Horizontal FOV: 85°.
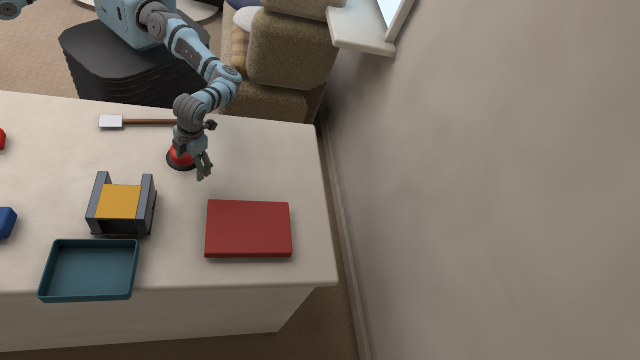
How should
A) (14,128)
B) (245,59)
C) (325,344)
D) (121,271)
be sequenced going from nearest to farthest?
(121,271)
(14,128)
(325,344)
(245,59)

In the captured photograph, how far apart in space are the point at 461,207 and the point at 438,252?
19.4 centimetres

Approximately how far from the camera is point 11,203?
88.2cm

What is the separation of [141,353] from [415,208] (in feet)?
4.179

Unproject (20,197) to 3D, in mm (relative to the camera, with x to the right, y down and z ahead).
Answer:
(-772, 45, 896)

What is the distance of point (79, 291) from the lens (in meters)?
0.810

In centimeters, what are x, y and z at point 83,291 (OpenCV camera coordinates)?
(-55.3, 26.1, 81.3)

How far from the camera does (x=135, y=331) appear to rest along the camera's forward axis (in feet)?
4.178

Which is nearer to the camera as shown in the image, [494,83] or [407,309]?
[494,83]

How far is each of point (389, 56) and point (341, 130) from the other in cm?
68.3

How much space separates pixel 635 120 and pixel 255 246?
0.890 metres

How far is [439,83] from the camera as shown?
1253 millimetres

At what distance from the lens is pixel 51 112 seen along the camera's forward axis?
1.060 meters

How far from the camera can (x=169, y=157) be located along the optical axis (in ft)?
3.537

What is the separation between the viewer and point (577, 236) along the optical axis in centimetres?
75.5

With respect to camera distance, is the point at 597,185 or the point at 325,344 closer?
the point at 597,185

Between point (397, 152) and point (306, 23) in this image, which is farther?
point (306, 23)

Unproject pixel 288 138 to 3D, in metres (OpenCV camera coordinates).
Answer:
(-0.115, -0.152, 1.274)

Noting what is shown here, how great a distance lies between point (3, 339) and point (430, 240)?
4.854 ft

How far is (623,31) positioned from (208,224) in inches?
41.00

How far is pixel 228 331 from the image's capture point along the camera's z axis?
4.794 ft

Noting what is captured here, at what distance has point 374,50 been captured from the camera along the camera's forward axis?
5.031 ft

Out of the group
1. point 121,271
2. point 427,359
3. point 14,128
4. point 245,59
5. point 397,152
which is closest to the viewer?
point 121,271
